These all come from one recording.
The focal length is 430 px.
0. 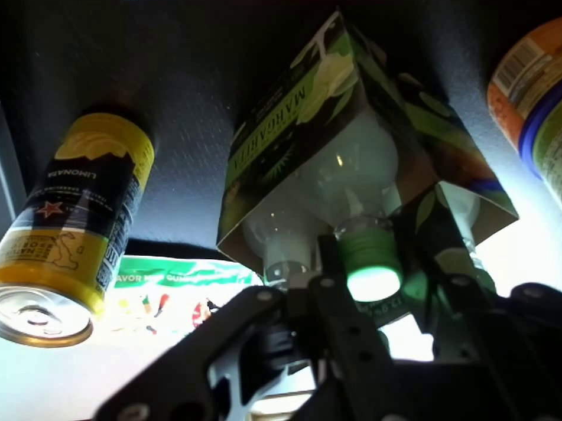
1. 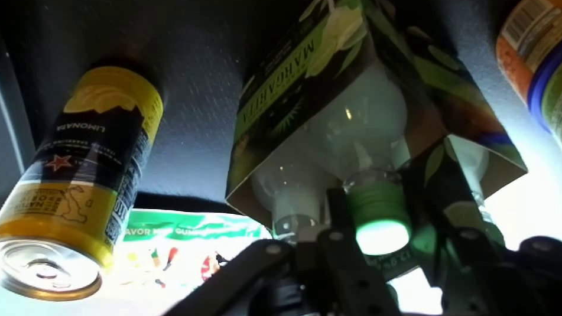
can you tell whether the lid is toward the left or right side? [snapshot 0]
left

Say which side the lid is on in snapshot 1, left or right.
left

